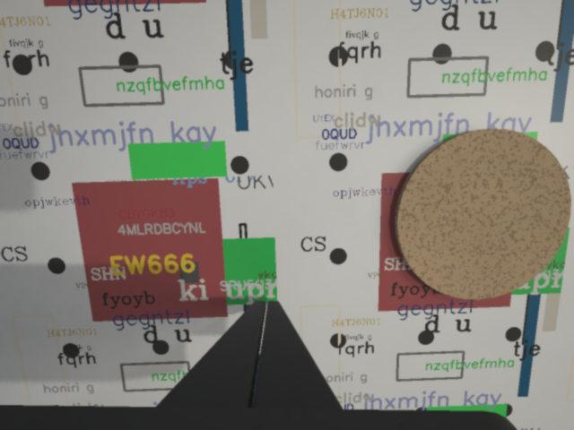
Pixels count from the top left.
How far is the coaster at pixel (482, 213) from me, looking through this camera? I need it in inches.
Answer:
That's 6.5 inches.
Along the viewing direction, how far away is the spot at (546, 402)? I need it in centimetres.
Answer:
Somewhere near 19.2 centimetres.
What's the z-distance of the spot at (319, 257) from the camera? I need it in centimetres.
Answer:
It's about 17.3 centimetres away.
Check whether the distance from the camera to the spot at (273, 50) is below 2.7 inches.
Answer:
no
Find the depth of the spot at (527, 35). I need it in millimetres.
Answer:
Its depth is about 154 millimetres.
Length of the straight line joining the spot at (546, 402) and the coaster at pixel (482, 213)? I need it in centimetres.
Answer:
12.5 centimetres
